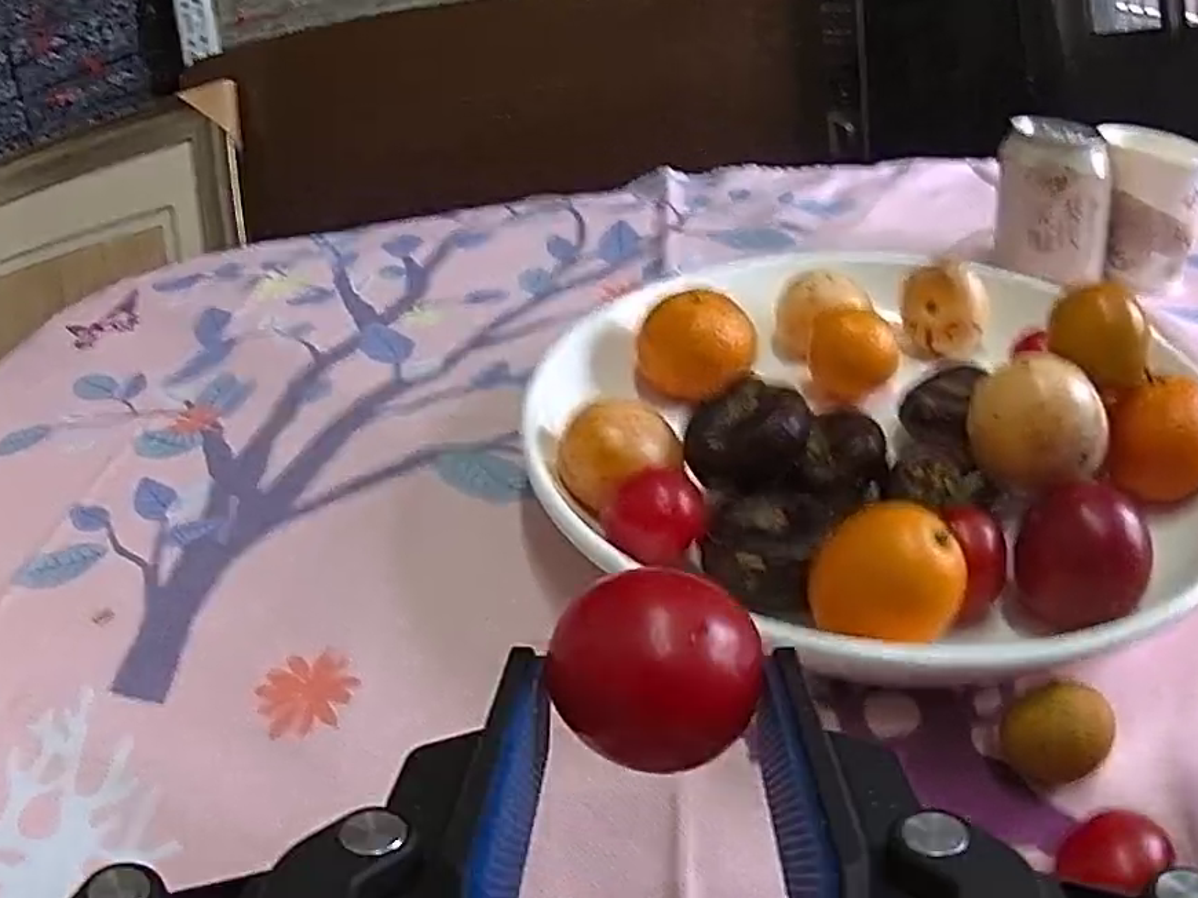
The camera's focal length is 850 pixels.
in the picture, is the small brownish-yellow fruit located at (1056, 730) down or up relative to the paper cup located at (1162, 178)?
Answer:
down
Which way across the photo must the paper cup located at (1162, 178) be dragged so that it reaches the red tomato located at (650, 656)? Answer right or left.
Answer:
left
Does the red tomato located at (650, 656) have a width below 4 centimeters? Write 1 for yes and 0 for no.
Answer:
1
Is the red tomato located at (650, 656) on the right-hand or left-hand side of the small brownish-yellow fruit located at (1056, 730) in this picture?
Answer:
left
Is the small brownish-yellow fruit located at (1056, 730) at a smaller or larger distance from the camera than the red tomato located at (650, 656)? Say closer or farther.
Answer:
farther
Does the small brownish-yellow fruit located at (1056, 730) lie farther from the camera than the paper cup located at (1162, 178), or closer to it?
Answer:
closer
